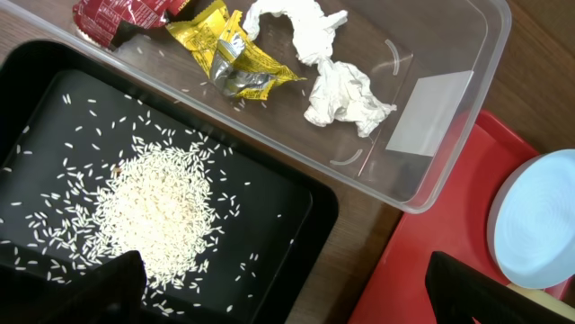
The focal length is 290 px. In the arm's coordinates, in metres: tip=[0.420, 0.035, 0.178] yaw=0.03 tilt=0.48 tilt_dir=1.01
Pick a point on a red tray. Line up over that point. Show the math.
Red tray: at (447, 229)
Going straight down, the gripper lands at: (231, 187)
Offset right in the picture ≈ 0.259 m
Offset up in the picture ≈ -0.060 m
Picture right, in the arm's axes = (cos(yaw), sin(yaw)) = (cos(0.03), sin(0.03)) = (1.000, 0.030)
Picture up, in the arm's axes = (-sin(yaw), cos(yaw)) = (-0.030, 1.000)
Move = offset right × picture right + offset up × picture up = 0.259 × (1.000, 0.030) + (-0.060) × (-0.030, 1.000) = (0.261, -0.052) m
Target = tip + move = (0.420, 0.035) + (0.261, -0.052) = (0.681, -0.017) m
Distance to move = √(0.261² + (-0.052)²) = 0.266 m
Lined up before moving (within 0.02 m)? 0.266 ≥ 0.02, so no
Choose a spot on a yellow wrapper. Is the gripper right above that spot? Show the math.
Yellow wrapper: at (207, 34)
Going straight down, the gripper lands at: (231, 187)
Offset right in the picture ≈ -0.022 m
Offset up in the picture ≈ 0.133 m
Picture right, in the arm's axes = (cos(yaw), sin(yaw)) = (cos(0.03), sin(0.03)) = (1.000, 0.030)
Picture up, in the arm's axes = (-sin(yaw), cos(yaw)) = (-0.030, 1.000)
Move = offset right × picture right + offset up × picture up = -0.022 × (1.000, 0.030) + 0.133 × (-0.030, 1.000) = (-0.026, 0.132) m
Target = tip + move = (0.420, 0.035) + (-0.026, 0.132) = (0.394, 0.167) m
Distance to move = √((-0.026)² + 0.132²) = 0.135 m
Lined up (within 0.02 m)? 0.135 ≥ 0.02, so no
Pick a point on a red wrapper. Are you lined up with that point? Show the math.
Red wrapper: at (101, 14)
Going straight down, the gripper lands at: (231, 187)
Offset right in the picture ≈ -0.097 m
Offset up in the picture ≈ 0.134 m
Picture right, in the arm's axes = (cos(yaw), sin(yaw)) = (cos(0.03), sin(0.03)) = (1.000, 0.030)
Picture up, in the arm's axes = (-sin(yaw), cos(yaw)) = (-0.030, 1.000)
Move = offset right × picture right + offset up × picture up = -0.097 × (1.000, 0.030) + 0.134 × (-0.030, 1.000) = (-0.101, 0.131) m
Target = tip + move = (0.420, 0.035) + (-0.101, 0.131) = (0.319, 0.166) m
Distance to move = √((-0.101)² + 0.131²) = 0.165 m
Lined up (within 0.02 m)? 0.165 ≥ 0.02, so no
